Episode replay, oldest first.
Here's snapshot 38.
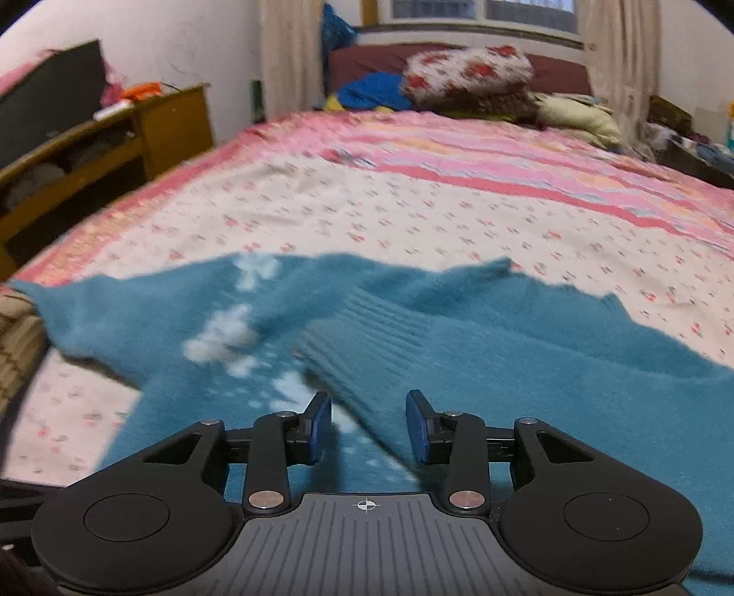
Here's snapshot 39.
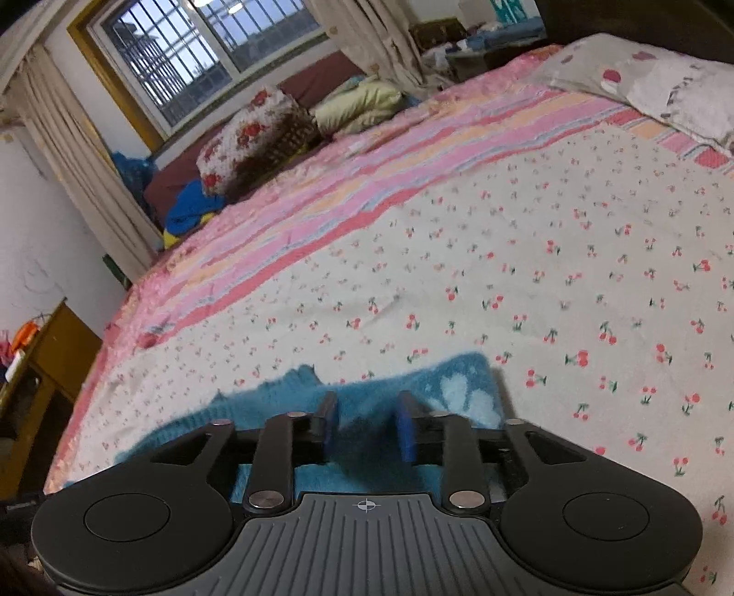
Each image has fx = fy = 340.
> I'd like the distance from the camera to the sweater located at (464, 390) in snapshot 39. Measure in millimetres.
200 millimeters or so.
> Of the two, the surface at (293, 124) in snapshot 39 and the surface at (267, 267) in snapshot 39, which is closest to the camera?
The surface at (267, 267) in snapshot 39 is nearer.
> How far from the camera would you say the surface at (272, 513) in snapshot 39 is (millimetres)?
The camera is 55 millimeters from the surface at (272, 513) in snapshot 39.
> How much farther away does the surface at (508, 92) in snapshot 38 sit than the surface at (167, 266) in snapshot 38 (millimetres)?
Close to 894 millimeters.
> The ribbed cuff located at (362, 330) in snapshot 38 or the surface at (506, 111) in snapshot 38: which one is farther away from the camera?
The surface at (506, 111) in snapshot 38 is deeper.
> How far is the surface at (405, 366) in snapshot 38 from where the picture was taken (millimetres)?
It's roughly 202 millimeters from the lens.
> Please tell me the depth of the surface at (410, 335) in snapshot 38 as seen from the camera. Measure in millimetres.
It's roughly 221 millimeters from the lens.
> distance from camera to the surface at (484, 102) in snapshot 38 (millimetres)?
The surface at (484, 102) in snapshot 38 sits about 1284 millimeters away.
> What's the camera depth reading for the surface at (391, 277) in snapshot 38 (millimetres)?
It's roughly 262 millimeters from the lens.
